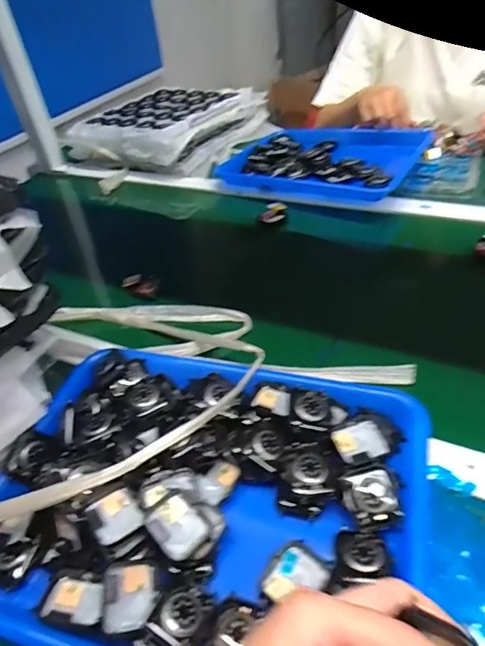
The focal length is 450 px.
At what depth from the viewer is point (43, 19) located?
123.5 cm

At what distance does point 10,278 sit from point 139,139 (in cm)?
61.5

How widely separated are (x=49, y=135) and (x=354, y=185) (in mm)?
612

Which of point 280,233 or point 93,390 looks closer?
point 93,390

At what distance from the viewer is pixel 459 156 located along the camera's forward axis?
30.93 inches

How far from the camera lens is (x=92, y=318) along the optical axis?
0.55m

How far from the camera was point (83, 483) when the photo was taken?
325mm

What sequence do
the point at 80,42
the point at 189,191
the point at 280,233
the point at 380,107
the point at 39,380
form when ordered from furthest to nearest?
the point at 80,42
the point at 189,191
the point at 380,107
the point at 280,233
the point at 39,380

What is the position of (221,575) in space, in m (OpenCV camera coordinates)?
(-0.015, 0.178, 0.317)

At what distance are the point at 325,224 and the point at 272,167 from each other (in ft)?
0.54

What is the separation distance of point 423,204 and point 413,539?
1.691ft

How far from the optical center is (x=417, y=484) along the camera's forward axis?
1.084 ft

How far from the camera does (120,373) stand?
429mm

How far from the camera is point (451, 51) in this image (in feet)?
2.92

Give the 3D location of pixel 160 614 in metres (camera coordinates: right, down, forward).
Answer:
(-0.053, 0.186, 0.287)

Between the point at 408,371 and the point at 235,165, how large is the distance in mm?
533

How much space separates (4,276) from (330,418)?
272 mm

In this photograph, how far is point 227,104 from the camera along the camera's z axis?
92.3 cm

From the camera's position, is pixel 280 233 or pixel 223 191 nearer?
pixel 280 233

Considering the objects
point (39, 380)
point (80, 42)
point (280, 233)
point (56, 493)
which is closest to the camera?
point (56, 493)

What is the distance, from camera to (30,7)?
1.17m

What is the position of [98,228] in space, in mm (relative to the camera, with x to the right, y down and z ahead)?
(-399, -261, 1242)

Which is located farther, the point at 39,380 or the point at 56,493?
the point at 39,380
